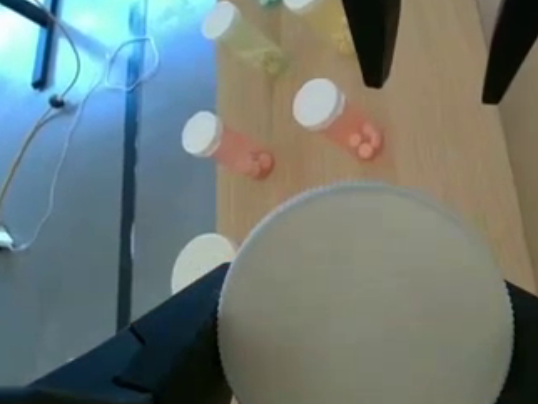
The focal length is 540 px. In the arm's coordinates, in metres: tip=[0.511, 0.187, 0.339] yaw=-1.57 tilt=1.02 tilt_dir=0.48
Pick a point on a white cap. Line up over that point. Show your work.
White cap: at (204, 127)
Where the gripper would land: (356, 292)
Offset right in the image ≈ -0.152 m
Offset up in the image ≈ 0.156 m
Image right, in the arm's axes = (cos(yaw), sin(yaw)) = (cos(-1.57), sin(-1.57)) = (0.001, -1.000)
Image up, in the arm's axes = (-sin(yaw), cos(yaw)) = (1.000, 0.001)
Move = offset right · image right + offset up · image up = -0.152 · (0.001, -1.000) + 0.156 · (1.000, 0.001) = (0.156, 0.152) m
Target = tip + move = (0.511, 0.187) + (0.156, 0.152) = (0.667, 0.339) m
Length of the move = √(0.156² + 0.152²) = 0.218 m
Lined up to begin with (within 0.02 m)? 0.218 ≥ 0.02, so no
